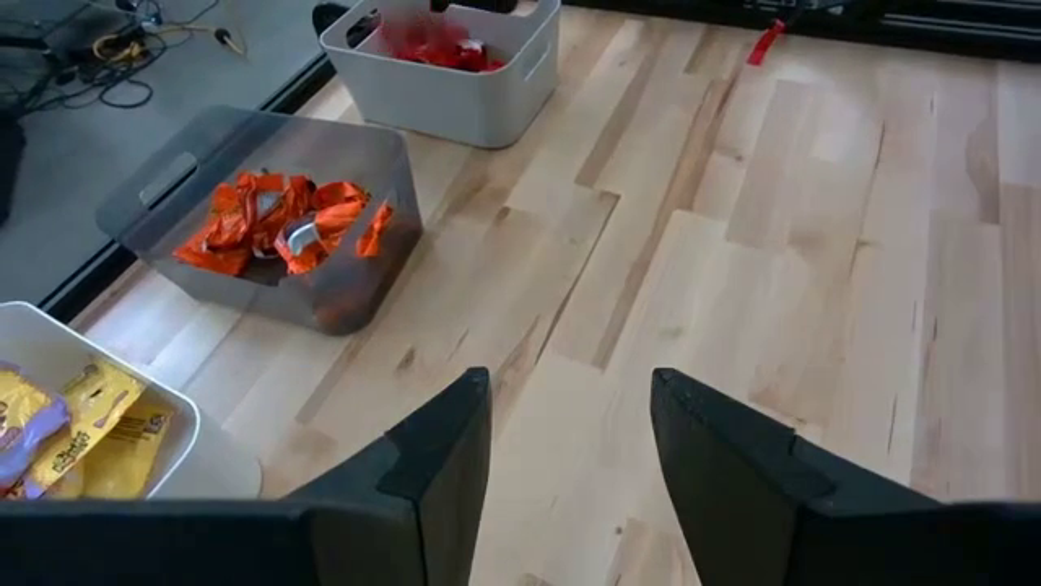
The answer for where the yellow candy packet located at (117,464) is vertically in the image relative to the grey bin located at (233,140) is down.
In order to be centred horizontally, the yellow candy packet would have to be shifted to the right.
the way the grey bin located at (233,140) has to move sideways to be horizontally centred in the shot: right.
